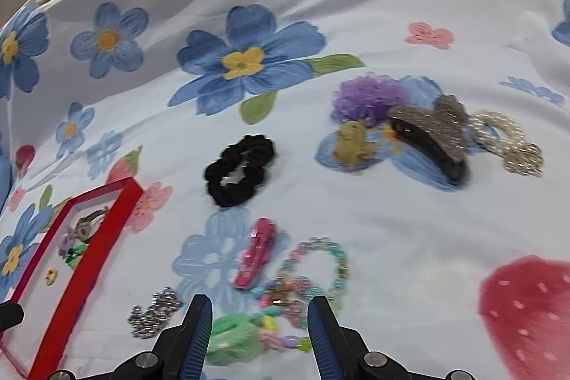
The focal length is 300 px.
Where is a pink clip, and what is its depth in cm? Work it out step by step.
Location: (262, 236)
Endpoints: (244, 289), (269, 219)
Apparent size = √((269 - 244)² + (289 - 219)²) = 74 px
True size ≈ 5.9 cm
Distance from the camera = focal length × true size / apparent size = 300 × 5.9 / 74 = 23.9 cm
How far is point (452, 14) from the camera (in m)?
0.316
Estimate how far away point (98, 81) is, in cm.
53.3
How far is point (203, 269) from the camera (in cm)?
25.5
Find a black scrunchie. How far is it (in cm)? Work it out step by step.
Location: (254, 150)
Endpoints: (213, 198), (270, 141)
Apparent size = √((270 - 213)² + (198 - 141)²) = 81 px
True size ≈ 8.1 cm
Distance from the camera = focal length × true size / apparent size = 300 × 8.1 / 81 = 30.0 cm
